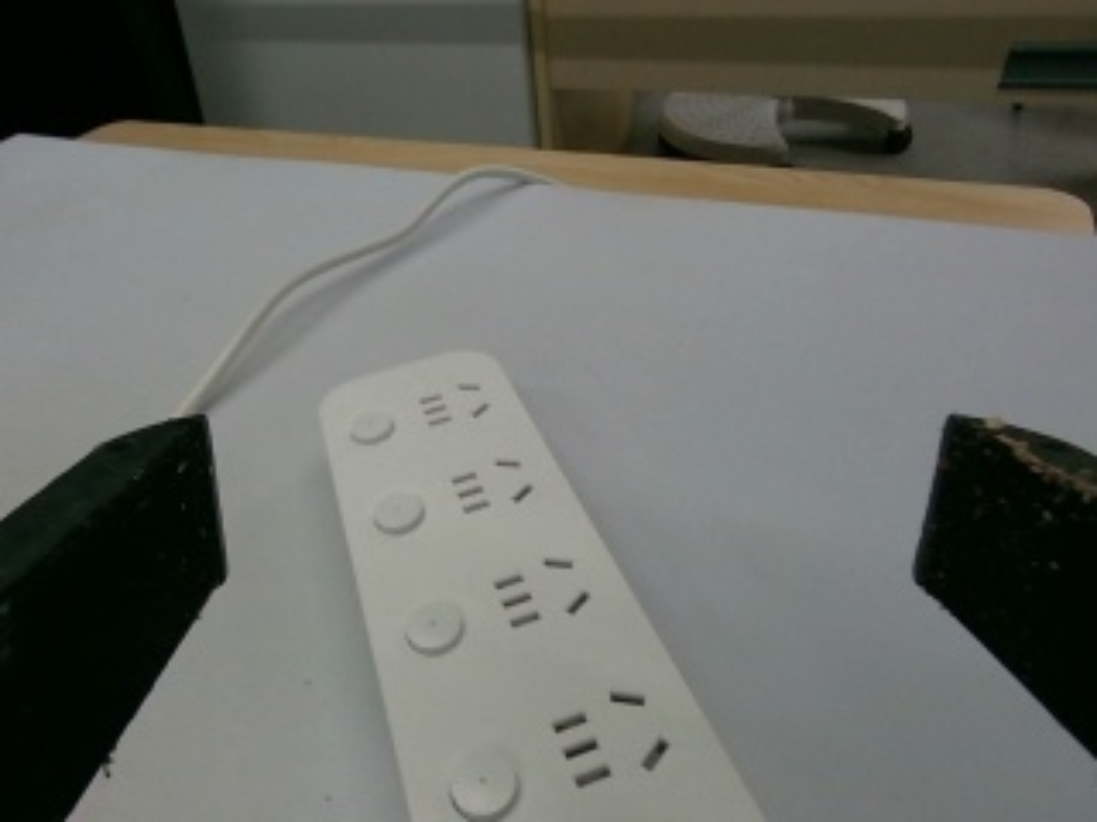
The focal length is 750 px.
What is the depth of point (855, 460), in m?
0.256
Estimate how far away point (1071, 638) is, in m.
0.074
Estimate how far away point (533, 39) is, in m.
1.409
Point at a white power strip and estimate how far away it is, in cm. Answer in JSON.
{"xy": [550, 727], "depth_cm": 16.4}
